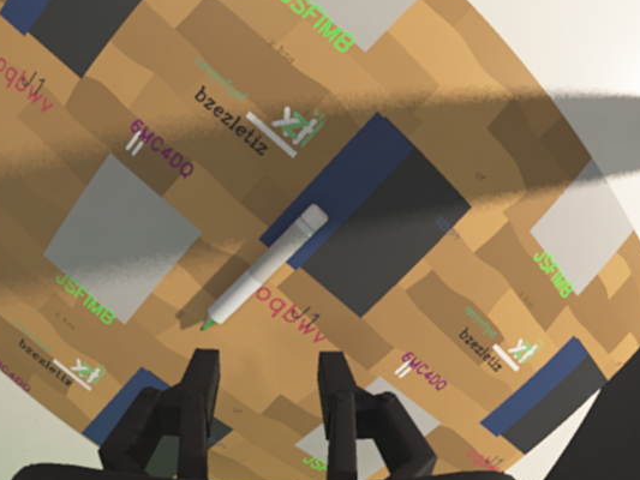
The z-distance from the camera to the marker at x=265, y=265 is 25.6 cm.
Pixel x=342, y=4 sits 22.5 cm from the camera.
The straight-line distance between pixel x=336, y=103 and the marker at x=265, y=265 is 10.3 cm.
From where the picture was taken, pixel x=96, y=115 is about 23.3 cm away.
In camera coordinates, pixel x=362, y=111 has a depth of 24.5 cm.
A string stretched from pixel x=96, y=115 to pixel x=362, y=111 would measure 16.0 cm.
